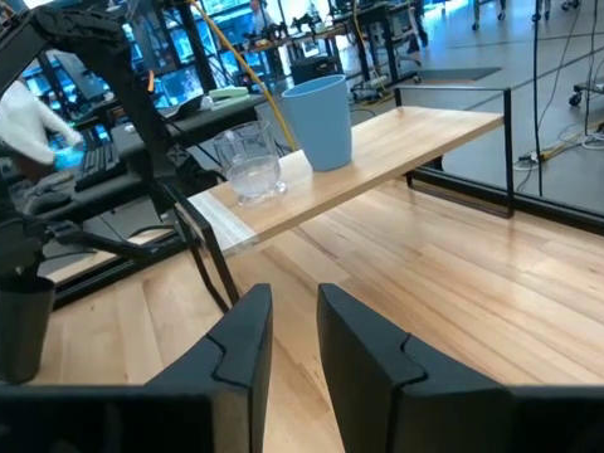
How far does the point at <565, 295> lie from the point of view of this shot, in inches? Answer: approximately 17.8 in
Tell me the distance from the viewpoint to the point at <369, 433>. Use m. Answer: approximately 0.074 m
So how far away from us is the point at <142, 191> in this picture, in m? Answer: approximately 1.097 m
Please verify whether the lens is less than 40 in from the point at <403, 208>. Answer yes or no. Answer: yes
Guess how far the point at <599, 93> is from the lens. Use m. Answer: approximately 2.866 m
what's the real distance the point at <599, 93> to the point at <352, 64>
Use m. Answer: approximately 2.273 m
